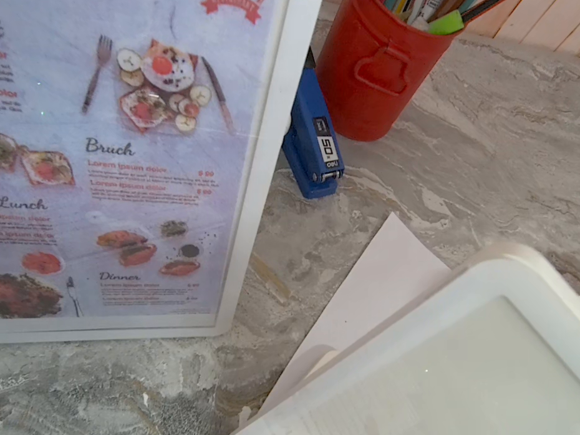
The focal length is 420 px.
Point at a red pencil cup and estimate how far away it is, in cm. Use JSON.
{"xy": [375, 63], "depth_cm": 31.4}
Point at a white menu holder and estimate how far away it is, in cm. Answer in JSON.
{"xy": [488, 391], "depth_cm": 11.2}
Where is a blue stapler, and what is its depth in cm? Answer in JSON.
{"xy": [309, 143], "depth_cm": 32.3}
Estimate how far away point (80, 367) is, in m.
0.25
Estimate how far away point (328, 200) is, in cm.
35.2
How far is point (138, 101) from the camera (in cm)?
14.7
